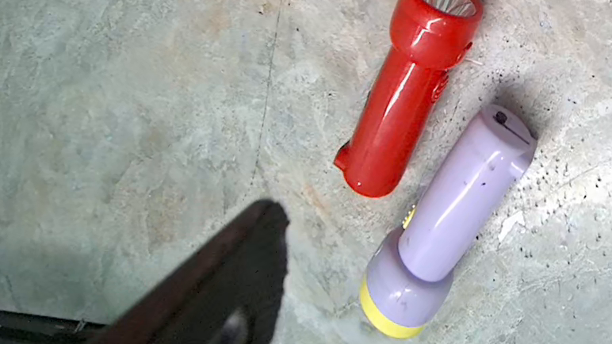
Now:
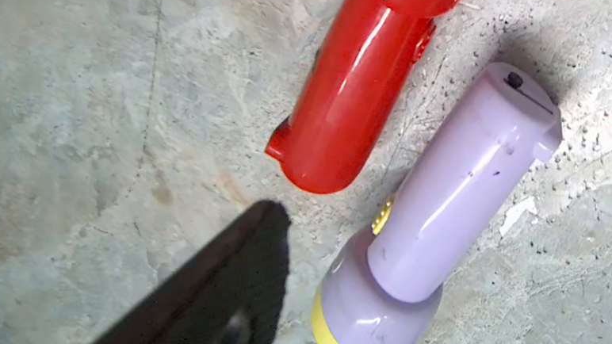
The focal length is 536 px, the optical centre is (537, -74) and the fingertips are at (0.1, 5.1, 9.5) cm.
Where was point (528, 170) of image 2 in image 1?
[516, 189]
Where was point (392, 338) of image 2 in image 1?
[413, 305]
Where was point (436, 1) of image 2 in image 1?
[445, 59]
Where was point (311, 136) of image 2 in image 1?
[363, 155]
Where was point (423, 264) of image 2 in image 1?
[436, 251]
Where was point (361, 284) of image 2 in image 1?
[393, 265]
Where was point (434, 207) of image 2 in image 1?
[443, 208]
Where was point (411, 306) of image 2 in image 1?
[428, 283]
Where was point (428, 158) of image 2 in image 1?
[440, 174]
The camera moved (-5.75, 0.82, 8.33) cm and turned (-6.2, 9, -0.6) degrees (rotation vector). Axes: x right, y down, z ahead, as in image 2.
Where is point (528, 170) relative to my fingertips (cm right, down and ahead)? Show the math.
Match in image 1: (516, 189)
Lens distortion: small
With the camera's turn undone = (516, 189) rotated by (6.2, -9, 0.6) degrees = (431, 124)
Parallax in x = 431 - 528 = -97 px
Pixels from centre = 431 - 537 = -106 px
Depth = (focal length · move right - pixels from centre · move ahead) / parallax = (536 · (-5.75) - (-106) · 8.33) / (-97) = (-3082 - (-882.98)) / (-97) = -2199.02 / (-97) = 22.7 cm
Right of the camera ≈ -0.4 cm
Down from the camera ≈ 9.7 cm
Offset = (right, down, depth) - fingertips = (-0.4, 9.7, 22.7) - (0.1, 5.1, 9.5) = (-0.5, 4.6, 13.2) cm
Between the fingers? no
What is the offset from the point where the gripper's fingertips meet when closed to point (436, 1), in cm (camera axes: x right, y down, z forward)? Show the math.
Match in image 1: (445, 59)
Lens distortion: small
With the camera's turn undone = (445, 59) rotated by (6.2, -9, 0.6) degrees = (357, 1)
Parallax in x = 357 - 436 = -79 px
Pixels from centre = 357 - 537 = -180 px
Depth = (focal length · move right - pixels from centre · move ahead) / parallax = (536 · (-5.75) - (-180) · 8.33) / (-79) = (-3082 - (-1499.4)) / (-79) = -1582.6 / (-79) = 20.0 cm
Right of the camera ≈ -3.8 cm
Down from the camera ≈ 2.6 cm
Offset = (right, down, depth) - fingertips = (-3.8, 2.6, 20.0) - (0.1, 5.1, 9.5) = (-3.9, -2.5, 10.5) cm
Between the fingers? no
